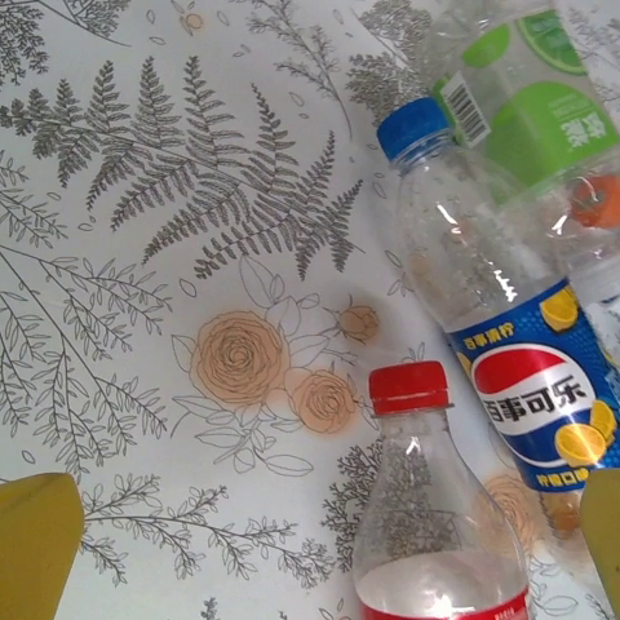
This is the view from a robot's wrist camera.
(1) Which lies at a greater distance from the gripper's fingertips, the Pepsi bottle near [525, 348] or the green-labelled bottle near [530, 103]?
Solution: green-labelled bottle
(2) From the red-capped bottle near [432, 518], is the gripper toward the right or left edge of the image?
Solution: left
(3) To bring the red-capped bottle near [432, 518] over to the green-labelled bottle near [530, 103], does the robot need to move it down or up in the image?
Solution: up
